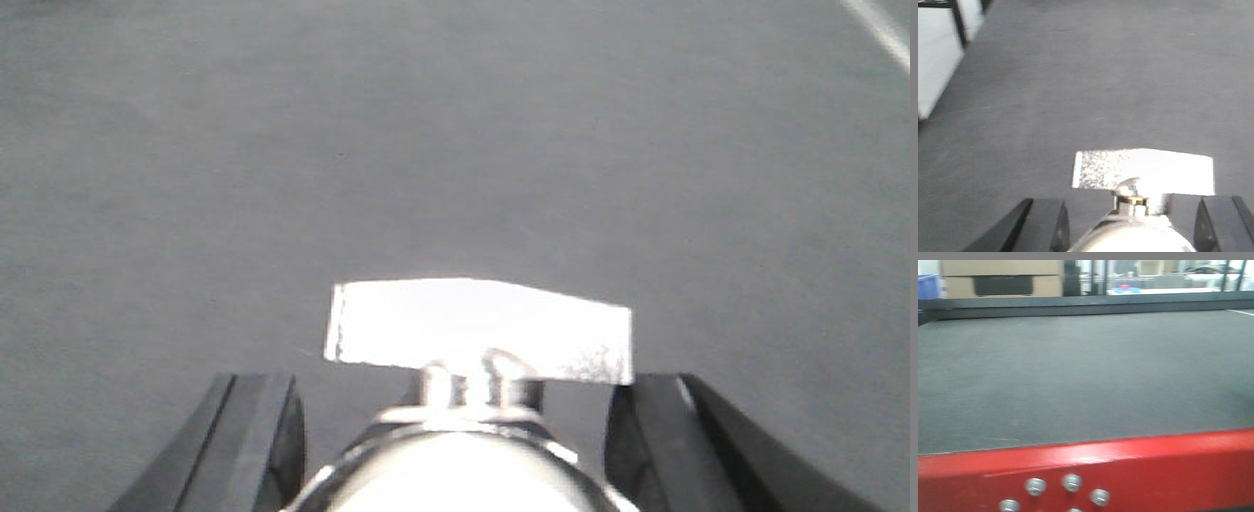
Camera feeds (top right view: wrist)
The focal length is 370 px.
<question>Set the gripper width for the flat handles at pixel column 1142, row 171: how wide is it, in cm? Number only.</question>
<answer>1.6</answer>
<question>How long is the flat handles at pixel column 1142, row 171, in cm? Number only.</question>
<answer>5.0</answer>
